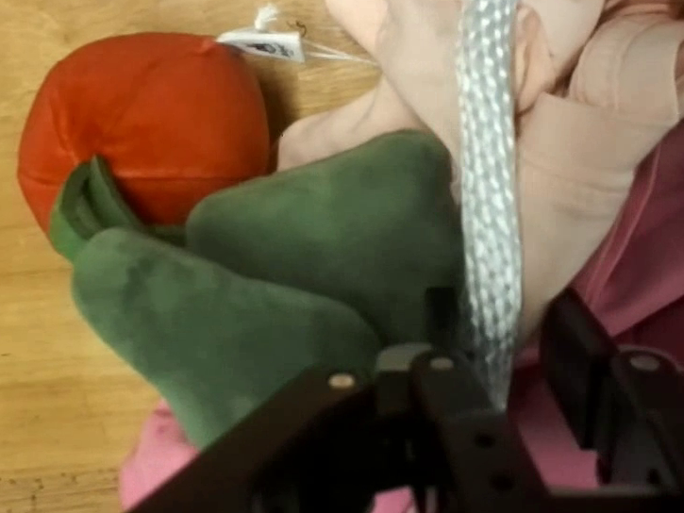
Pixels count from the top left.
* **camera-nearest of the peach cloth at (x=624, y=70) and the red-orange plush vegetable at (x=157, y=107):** the peach cloth
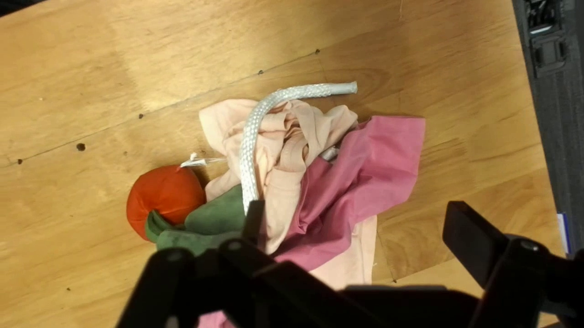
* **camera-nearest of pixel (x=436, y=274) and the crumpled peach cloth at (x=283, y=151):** the crumpled peach cloth at (x=283, y=151)
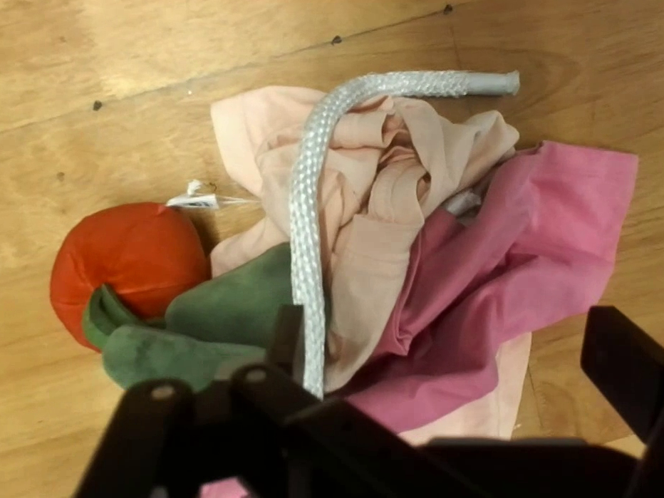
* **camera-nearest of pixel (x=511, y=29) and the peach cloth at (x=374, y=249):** the peach cloth at (x=374, y=249)
